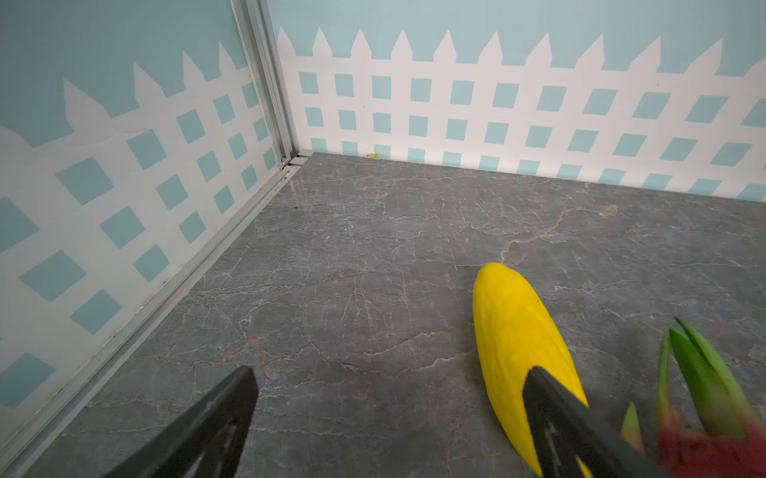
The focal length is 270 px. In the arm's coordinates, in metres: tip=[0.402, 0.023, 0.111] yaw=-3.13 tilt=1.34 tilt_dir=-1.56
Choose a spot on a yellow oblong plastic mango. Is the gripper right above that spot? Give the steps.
Yellow oblong plastic mango: at (520, 342)
Spot straight below the gripper: (384, 464)
Offset right in the picture ≈ 0.082 m
Offset up in the picture ≈ 0.044 m
Picture right, in the arm's axes = (cos(yaw), sin(yaw)) = (cos(-3.13), sin(-3.13)) = (-1.000, -0.012)
Picture up, in the arm's axes = (-sin(yaw), cos(yaw)) = (0.012, -1.000)
Move = offset right · picture right + offset up · picture up = 0.082 · (-1.000, -0.012) + 0.044 · (0.012, -1.000) = (-0.081, -0.045) m
Goal = tip + move = (0.402, 0.023) + (-0.081, -0.045) = (0.321, -0.022) m
Distance to move = √((-0.081)² + (-0.045)²) = 0.093 m
Lined up (within 0.02 m)? 0.093 ≥ 0.02, so no
